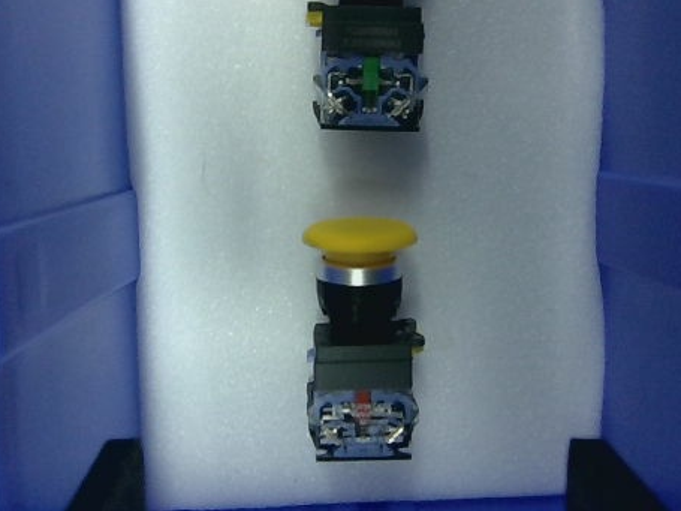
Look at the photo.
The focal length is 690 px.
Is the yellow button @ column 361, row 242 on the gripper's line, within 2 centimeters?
No.
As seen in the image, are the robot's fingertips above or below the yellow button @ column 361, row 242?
Below.
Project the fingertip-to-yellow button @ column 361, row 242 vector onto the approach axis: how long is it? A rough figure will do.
Approximately 6 centimeters.
